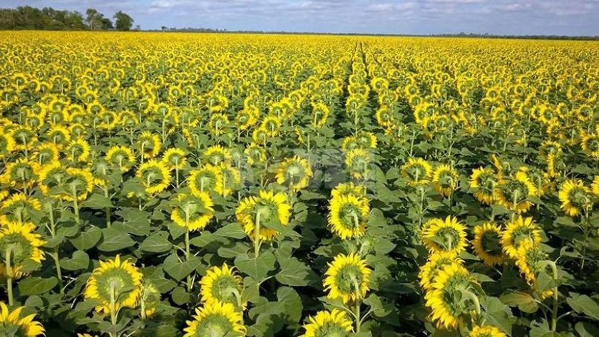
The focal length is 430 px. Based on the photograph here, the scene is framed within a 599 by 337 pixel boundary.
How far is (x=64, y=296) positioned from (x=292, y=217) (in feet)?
5.43

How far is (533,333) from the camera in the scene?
206 centimetres

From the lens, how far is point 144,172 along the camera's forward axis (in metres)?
3.46

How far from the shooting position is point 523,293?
7.56ft

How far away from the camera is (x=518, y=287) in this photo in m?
2.66

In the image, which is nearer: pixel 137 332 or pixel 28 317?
pixel 28 317

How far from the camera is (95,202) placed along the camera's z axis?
295cm

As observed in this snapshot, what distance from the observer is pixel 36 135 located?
17.3 feet

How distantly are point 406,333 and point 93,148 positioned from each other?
169 inches

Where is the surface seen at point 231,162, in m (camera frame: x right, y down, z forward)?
(-0.61, -0.05, 3.88)

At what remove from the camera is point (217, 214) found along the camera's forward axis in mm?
2980

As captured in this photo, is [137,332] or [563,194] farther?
[563,194]

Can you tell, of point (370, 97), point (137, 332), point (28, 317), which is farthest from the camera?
point (370, 97)

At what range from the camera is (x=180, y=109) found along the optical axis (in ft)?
22.2

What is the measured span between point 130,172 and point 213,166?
2383mm

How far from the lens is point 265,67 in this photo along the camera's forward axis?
590 inches

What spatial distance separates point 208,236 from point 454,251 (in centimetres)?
154

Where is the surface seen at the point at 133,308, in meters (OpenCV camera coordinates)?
(-0.90, 0.76, 2.34)

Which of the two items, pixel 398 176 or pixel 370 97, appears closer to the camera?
pixel 398 176

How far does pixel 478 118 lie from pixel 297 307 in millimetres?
6090

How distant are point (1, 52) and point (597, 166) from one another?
20686 millimetres

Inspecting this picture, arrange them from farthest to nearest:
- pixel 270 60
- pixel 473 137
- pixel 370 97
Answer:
pixel 270 60
pixel 370 97
pixel 473 137

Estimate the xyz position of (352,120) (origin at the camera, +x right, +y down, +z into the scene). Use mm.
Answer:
(902, -811, 7312)
